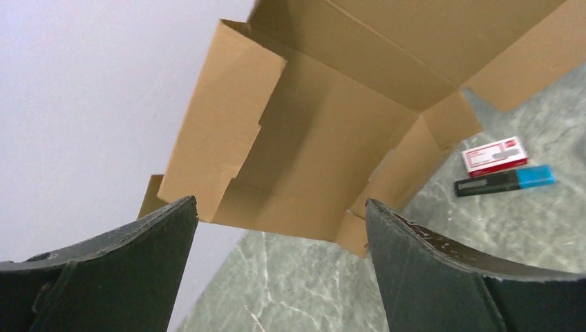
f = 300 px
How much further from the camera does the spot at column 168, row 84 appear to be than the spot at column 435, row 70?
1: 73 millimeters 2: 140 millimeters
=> 2
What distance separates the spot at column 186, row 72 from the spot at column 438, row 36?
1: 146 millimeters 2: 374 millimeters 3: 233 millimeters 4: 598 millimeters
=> 2
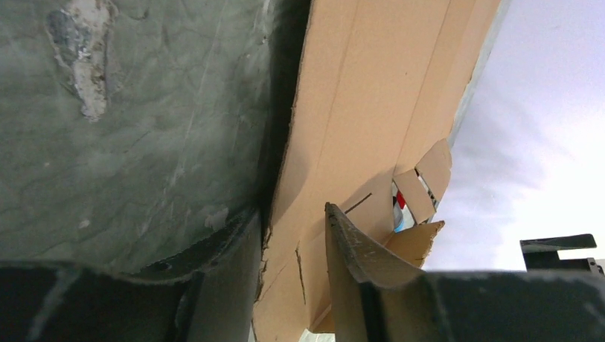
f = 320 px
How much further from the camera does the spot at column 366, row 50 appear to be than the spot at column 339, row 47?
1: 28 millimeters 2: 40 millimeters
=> 1
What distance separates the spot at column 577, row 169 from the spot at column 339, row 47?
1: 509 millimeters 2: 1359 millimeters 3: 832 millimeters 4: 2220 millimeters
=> 3
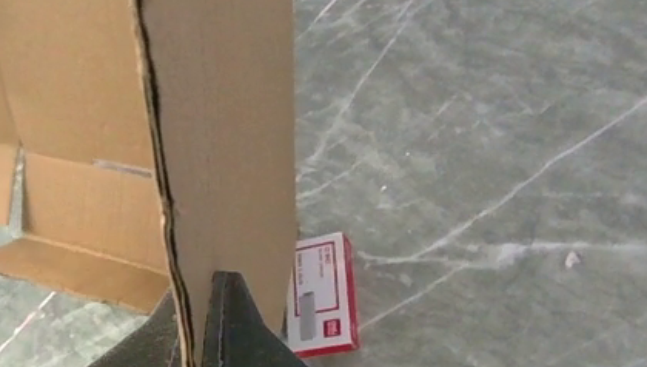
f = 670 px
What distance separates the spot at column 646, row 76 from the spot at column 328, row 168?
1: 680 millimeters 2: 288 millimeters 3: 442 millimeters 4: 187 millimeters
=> 4
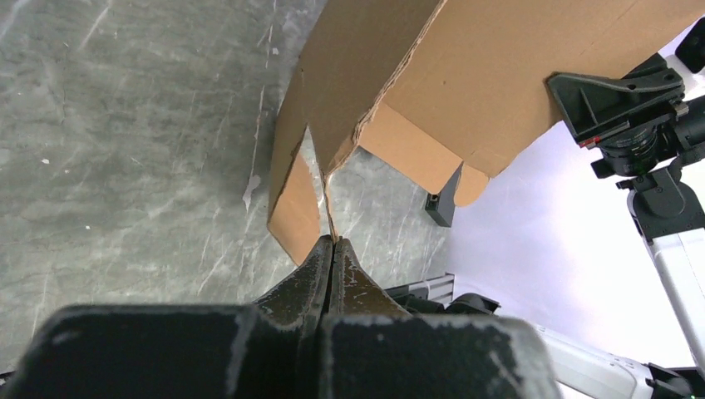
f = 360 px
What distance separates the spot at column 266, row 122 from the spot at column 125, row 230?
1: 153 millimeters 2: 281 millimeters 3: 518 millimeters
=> 1
